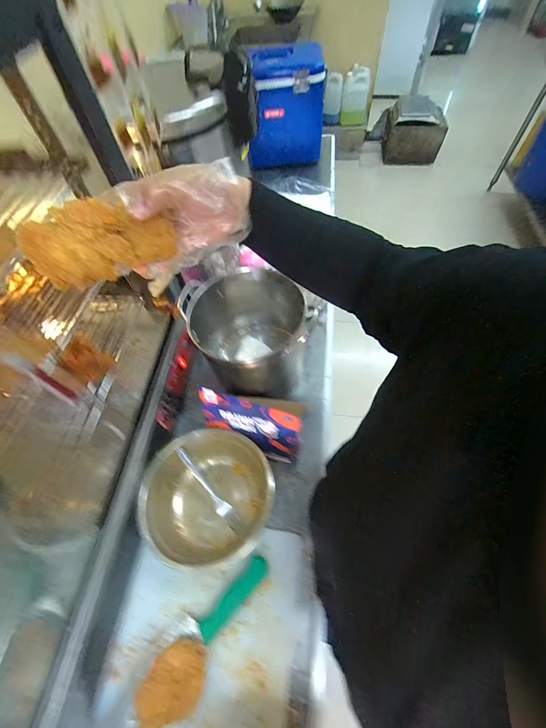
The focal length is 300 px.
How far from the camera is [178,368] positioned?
0.623m

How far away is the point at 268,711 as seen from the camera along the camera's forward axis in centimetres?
40.8

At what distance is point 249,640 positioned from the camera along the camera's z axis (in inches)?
17.47

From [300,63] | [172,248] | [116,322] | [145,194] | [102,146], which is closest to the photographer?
[145,194]

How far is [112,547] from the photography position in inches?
17.72

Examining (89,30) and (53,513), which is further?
(53,513)

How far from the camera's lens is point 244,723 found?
1.340 ft

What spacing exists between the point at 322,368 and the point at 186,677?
54.2cm

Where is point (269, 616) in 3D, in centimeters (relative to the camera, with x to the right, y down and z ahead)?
(-0.6, 38.4, 46.0)

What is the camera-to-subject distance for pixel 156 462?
524mm

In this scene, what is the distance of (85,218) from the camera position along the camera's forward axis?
247mm

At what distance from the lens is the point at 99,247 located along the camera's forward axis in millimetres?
258

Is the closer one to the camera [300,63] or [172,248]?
[172,248]

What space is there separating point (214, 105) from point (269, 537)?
0.831 m

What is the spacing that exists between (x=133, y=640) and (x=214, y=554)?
0.164 m

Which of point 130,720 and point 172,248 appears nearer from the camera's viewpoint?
point 172,248

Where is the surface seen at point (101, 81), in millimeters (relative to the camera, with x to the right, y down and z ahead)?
(-246, -406, 434)

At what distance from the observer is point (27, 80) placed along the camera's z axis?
330mm

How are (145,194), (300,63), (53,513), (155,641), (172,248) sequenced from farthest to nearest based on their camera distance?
(300,63) > (53,513) > (155,641) > (172,248) > (145,194)

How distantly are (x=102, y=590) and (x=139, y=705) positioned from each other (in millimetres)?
143

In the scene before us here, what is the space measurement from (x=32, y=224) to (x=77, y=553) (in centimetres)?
48.6

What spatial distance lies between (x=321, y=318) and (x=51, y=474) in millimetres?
625

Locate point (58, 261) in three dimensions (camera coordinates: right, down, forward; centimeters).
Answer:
(-17.1, -8.2, 24.0)
